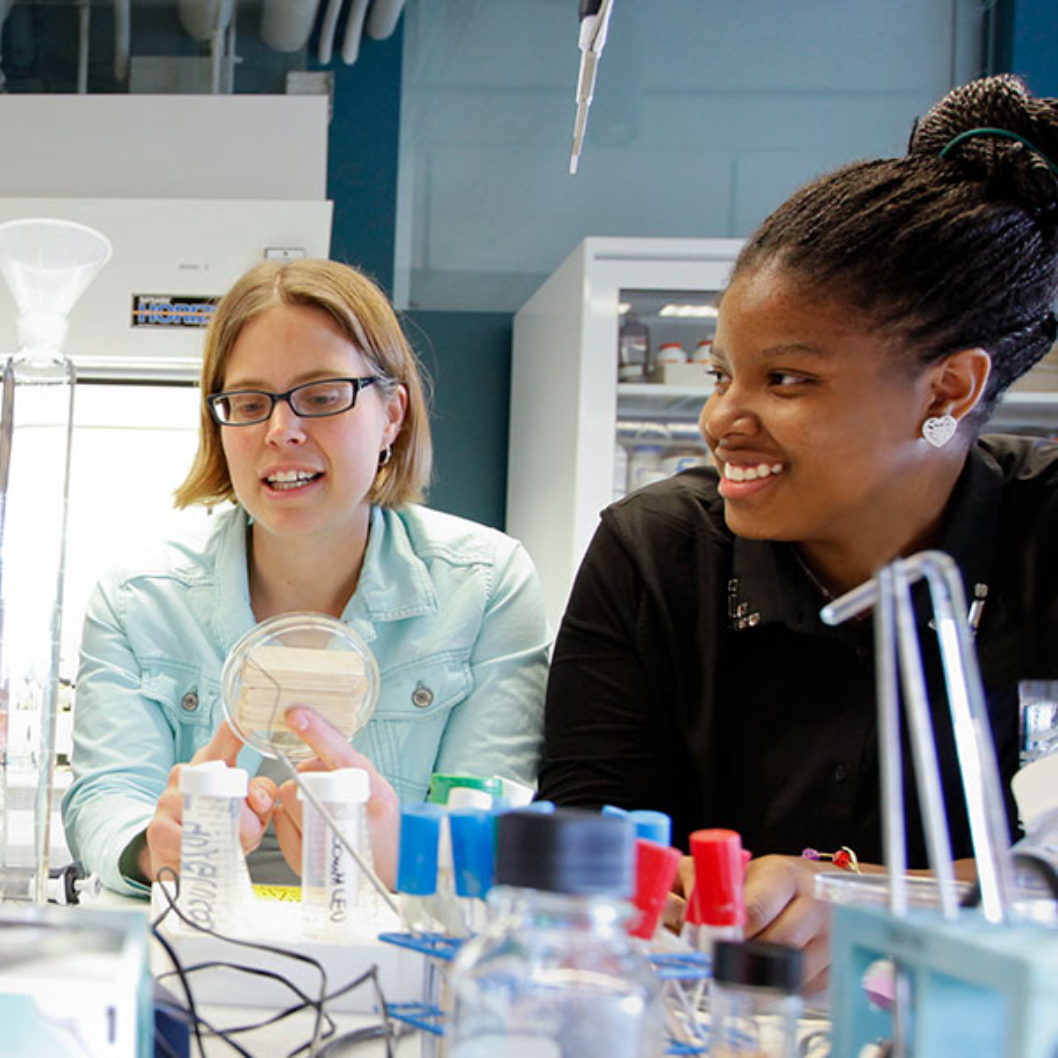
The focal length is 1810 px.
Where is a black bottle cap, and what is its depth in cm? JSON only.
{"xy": [566, 852], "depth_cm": 55.2}
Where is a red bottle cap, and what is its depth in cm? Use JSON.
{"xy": [651, 884], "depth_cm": 66.1}
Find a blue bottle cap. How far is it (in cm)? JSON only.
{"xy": [418, 849], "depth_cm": 70.4}
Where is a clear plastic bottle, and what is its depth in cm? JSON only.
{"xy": [558, 947], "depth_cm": 58.1}
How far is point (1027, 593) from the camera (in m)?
1.146
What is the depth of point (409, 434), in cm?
150.1
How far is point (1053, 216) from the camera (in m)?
1.113
